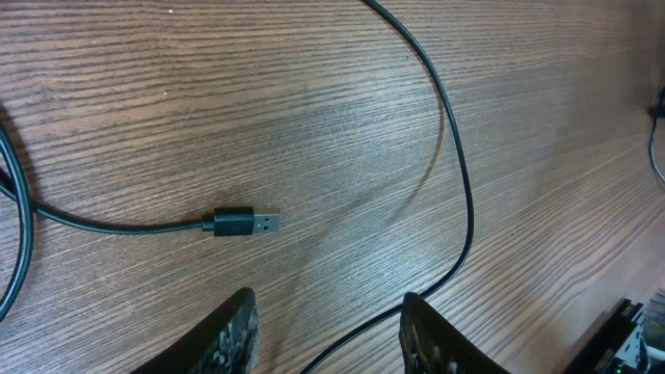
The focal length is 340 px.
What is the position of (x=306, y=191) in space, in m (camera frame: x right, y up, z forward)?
(-0.014, -0.002, 0.178)

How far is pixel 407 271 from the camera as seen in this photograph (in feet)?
0.746

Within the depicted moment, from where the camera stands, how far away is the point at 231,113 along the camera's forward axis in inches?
6.02

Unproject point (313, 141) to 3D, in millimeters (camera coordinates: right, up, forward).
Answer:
(-10, 24, 177)

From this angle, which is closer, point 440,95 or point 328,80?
point 328,80

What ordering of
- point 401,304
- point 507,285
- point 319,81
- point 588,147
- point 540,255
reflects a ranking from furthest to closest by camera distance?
point 588,147
point 540,255
point 507,285
point 401,304
point 319,81

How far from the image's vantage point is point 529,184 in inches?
11.85

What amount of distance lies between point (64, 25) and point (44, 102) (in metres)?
0.028

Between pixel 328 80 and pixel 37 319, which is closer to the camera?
pixel 37 319

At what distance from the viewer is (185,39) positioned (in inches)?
5.49

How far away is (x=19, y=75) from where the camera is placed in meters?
0.113

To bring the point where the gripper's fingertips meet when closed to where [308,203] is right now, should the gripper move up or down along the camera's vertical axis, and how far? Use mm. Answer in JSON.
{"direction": "up", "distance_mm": 26}

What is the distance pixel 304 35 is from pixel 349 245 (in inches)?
4.58

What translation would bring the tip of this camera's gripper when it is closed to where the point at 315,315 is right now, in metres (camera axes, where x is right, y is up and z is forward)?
(-0.009, -0.038, 0.095)

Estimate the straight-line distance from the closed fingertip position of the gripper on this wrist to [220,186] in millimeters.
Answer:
84

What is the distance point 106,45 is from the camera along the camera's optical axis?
12.5cm

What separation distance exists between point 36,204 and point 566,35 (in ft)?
1.314

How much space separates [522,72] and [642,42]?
270 mm

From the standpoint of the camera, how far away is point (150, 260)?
0.141m

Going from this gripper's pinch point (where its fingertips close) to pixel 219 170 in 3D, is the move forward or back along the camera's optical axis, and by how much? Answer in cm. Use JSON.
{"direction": "forward", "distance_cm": 5.7}

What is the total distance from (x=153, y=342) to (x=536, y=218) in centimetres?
32.1

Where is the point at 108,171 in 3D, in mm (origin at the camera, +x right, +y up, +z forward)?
(-87, 6, 130)

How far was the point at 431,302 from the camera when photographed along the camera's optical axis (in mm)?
245

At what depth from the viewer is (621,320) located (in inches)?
17.64

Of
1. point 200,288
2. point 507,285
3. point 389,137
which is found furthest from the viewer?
point 507,285

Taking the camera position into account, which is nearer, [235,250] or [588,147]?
[235,250]

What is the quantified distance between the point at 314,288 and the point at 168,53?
0.441ft
